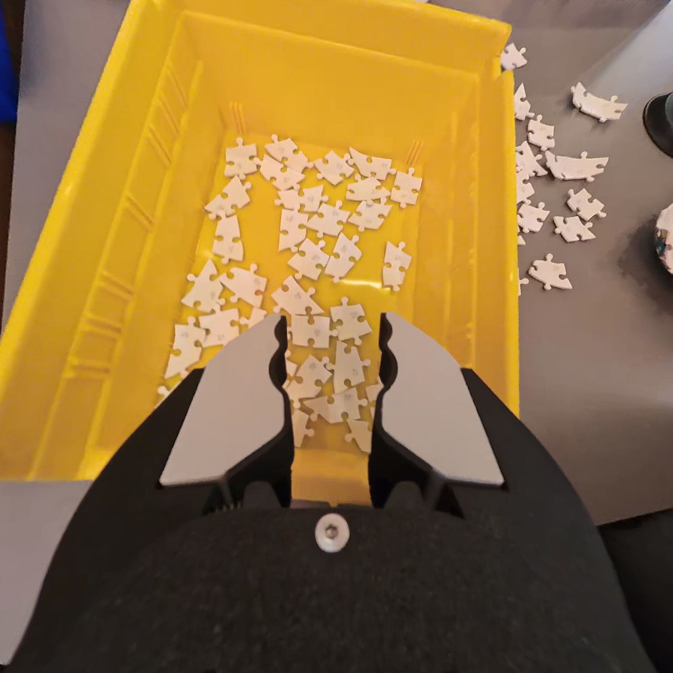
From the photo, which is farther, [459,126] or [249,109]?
[249,109]

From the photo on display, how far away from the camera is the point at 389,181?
26.0cm

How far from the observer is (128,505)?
5.6 cm

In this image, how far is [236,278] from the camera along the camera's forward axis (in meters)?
0.223

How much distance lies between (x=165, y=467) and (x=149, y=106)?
205mm

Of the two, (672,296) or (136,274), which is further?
(672,296)

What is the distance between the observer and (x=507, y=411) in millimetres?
77

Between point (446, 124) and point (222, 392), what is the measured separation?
267mm

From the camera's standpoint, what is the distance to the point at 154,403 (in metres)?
0.201

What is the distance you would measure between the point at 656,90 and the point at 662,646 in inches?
20.75

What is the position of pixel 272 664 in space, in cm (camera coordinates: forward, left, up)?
(3.7, 0.8, -4.2)

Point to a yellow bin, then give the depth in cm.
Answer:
(153, 218), 17.8 cm

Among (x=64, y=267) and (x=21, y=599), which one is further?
(x=21, y=599)

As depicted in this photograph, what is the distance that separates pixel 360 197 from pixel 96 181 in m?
0.184

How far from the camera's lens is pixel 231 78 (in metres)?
0.214

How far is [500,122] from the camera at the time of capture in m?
0.163

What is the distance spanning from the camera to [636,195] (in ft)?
0.945

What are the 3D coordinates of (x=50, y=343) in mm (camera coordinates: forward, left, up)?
(125, 127, -3)
